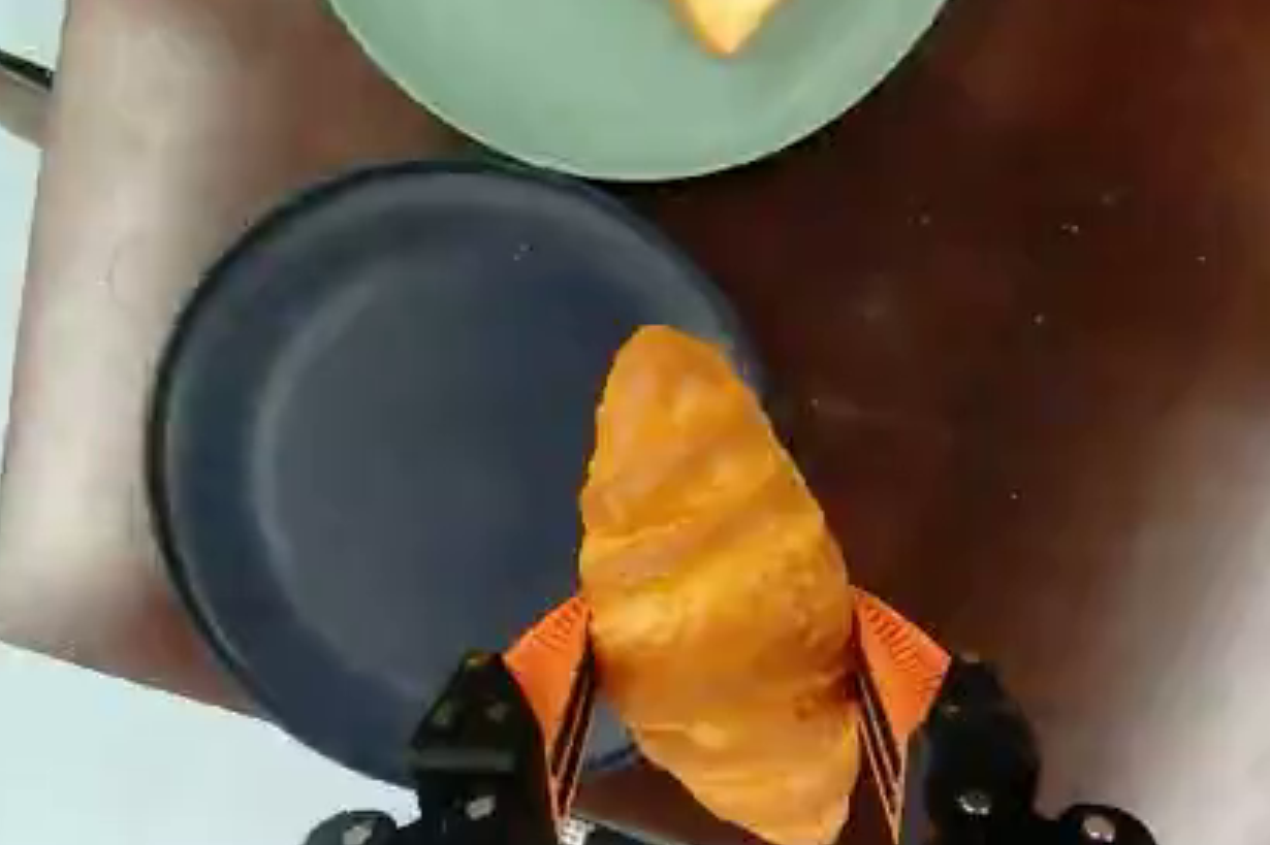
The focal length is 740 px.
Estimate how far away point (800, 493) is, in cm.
17.2
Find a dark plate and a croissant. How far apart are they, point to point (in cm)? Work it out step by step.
Dark plate: at (379, 379), depth ≈ 29.5 cm
Croissant: at (710, 567), depth ≈ 15.9 cm
Gap across the image ≈ 15.0 cm
Depth gap = 29.5 - 15.9 = 13.6 cm
Total distance = √(gap across the image² + depth gap²) = √(15.0² + 13.6²) = 20.2 cm
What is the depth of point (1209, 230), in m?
0.281
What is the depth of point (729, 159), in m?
0.271
